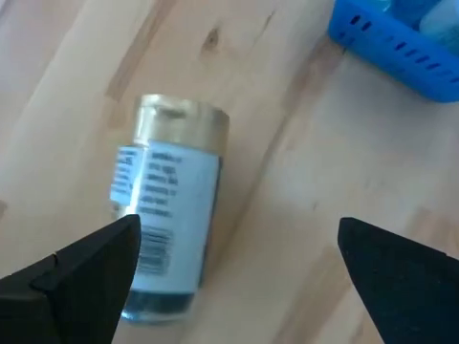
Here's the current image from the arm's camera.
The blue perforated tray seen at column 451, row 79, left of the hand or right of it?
That's right.
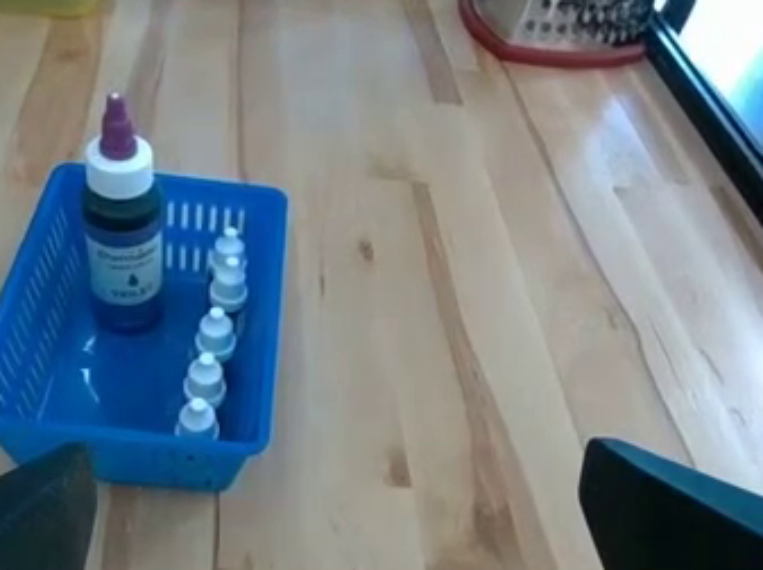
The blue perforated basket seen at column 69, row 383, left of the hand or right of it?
That's left.
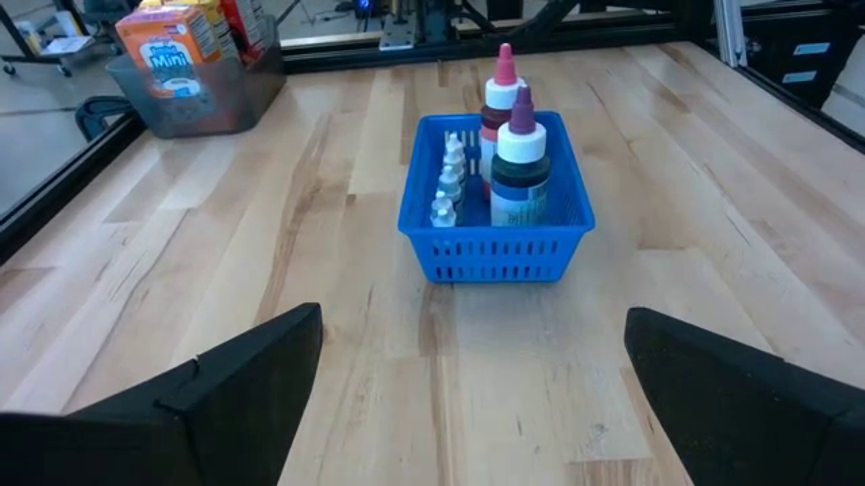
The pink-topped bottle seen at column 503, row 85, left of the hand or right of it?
That's right.
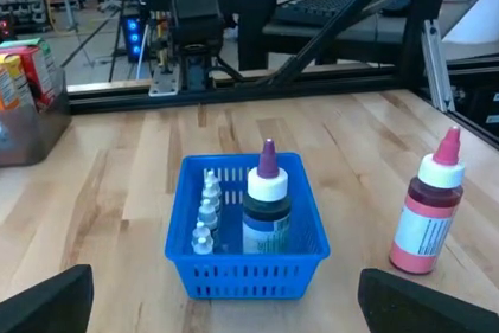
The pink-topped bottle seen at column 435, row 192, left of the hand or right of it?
That's right.
